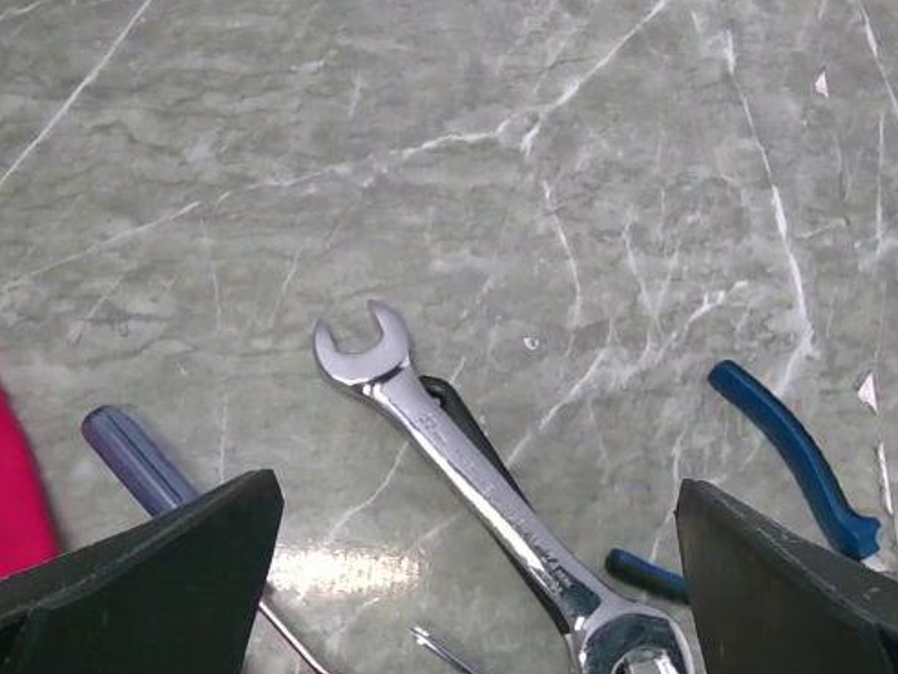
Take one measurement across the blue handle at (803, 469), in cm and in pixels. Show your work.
Physical size ≈ 11.0 cm
Edges: (719, 363), (871, 554)
Size in the image = √((871 − 719)² + (554 − 363)²) = 244 px
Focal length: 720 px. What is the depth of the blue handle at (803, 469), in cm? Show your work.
Depth = focal length × physical size ÷ size in the image = 720 × 11.0 ÷ 244 = 32.5 cm
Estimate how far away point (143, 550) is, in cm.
9.8
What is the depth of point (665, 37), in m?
0.422
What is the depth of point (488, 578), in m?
0.311
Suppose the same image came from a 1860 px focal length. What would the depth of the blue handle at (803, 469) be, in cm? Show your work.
Depth = focal length × physical size ÷ size in the image = 1860 × 11.0 ÷ 244 = 83.9 cm
